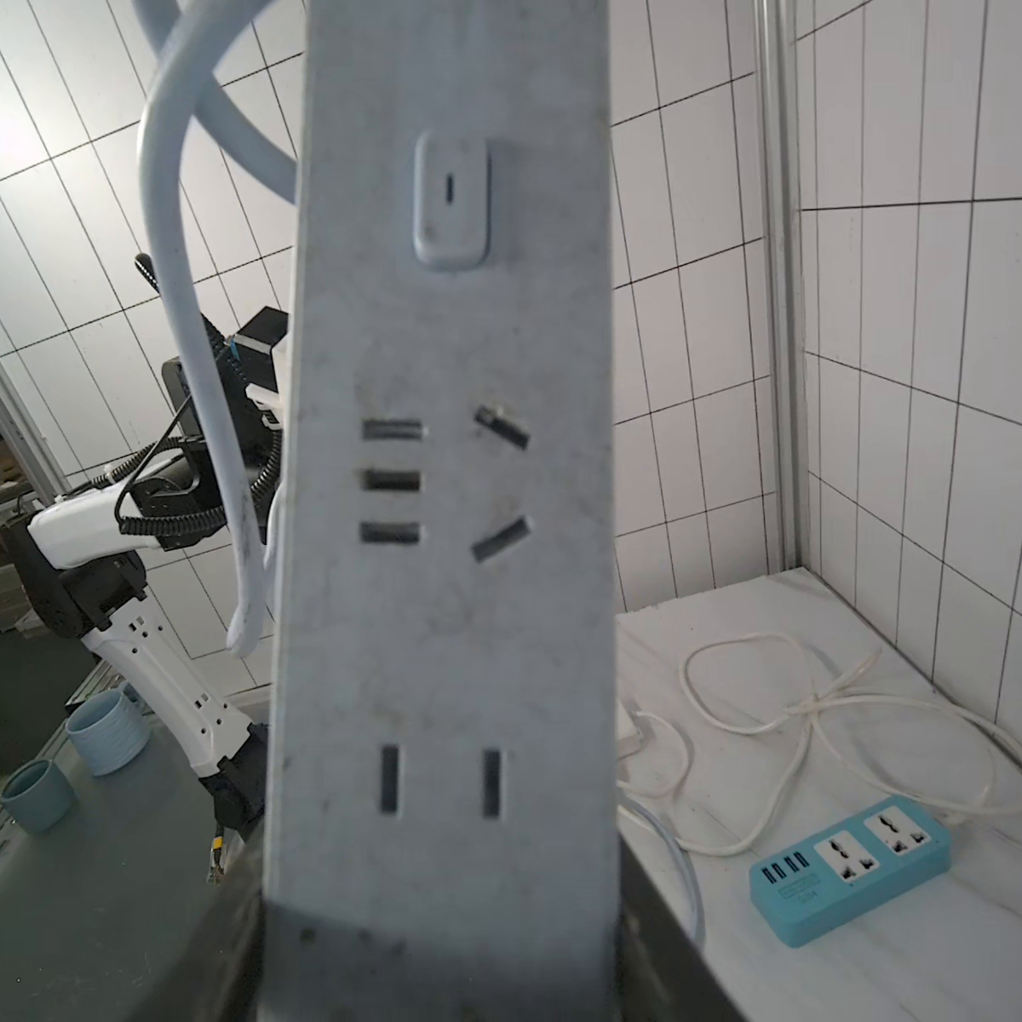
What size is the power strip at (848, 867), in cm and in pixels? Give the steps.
Real size ≈ 17.0 cm
Edge pixels: (760, 913), (938, 822)
Size in pixels = √((938 - 760)² + (913 - 822)²) = 200 px
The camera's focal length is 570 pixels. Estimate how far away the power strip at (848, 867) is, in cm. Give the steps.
Depth = focal length · real size / size in pixels = 570 · 17.0 / 200 = 48.5 cm
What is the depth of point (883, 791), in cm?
52.1
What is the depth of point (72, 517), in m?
0.51
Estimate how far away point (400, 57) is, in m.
0.08
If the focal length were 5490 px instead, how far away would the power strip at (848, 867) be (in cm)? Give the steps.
Depth = focal length · real size / size in pixels = 5490 · 17.0 / 200 = 466.6 cm
